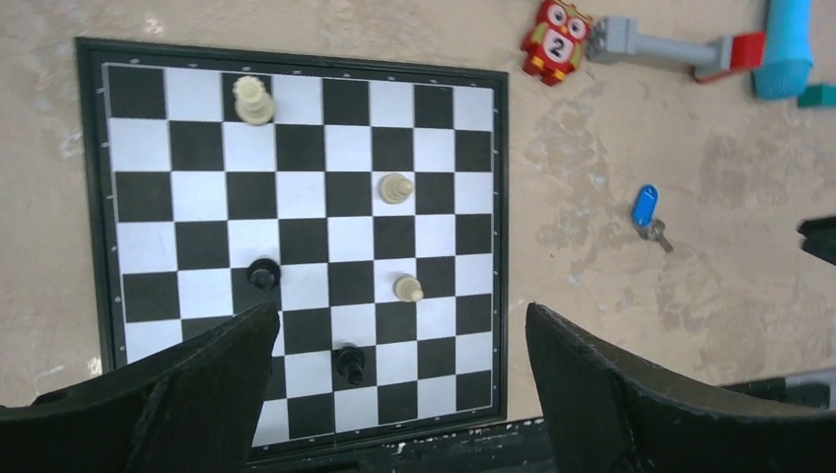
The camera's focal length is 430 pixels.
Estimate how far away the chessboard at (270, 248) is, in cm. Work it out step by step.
Actual span: about 31.5 cm
Opposite edges: (94, 248), (506, 248)
Span in the image = 506 - 94 = 412 px
Distance from the camera = focal length * actual span / span in the image = 430 * 31.5 / 412 = 32.9 cm
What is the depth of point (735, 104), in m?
0.48
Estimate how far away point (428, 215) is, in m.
0.36
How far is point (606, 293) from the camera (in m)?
0.45
